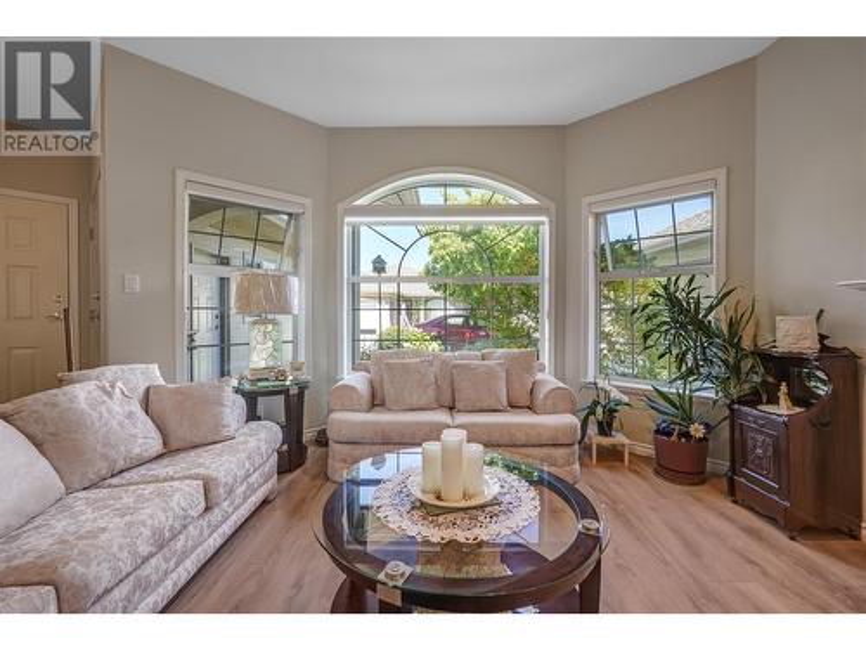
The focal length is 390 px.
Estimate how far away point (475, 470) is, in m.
1.433
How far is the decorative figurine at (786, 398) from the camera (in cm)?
212.0
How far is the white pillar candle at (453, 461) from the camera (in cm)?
141.7
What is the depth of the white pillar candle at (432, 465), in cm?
145.9
